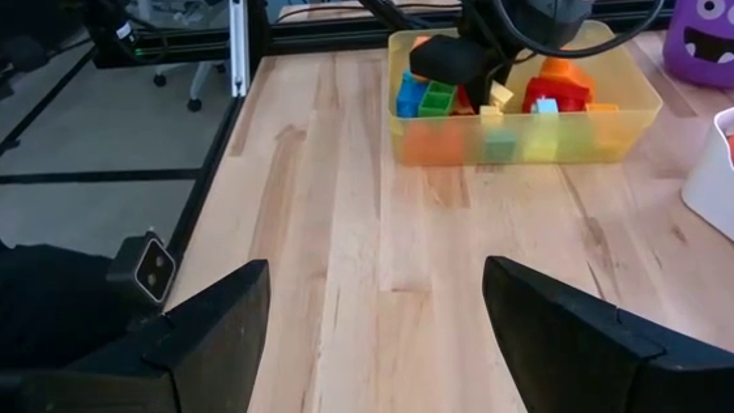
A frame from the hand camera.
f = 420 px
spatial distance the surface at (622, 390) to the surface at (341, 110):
0.50 m
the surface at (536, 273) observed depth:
0.10 m
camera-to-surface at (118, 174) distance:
1.82 m
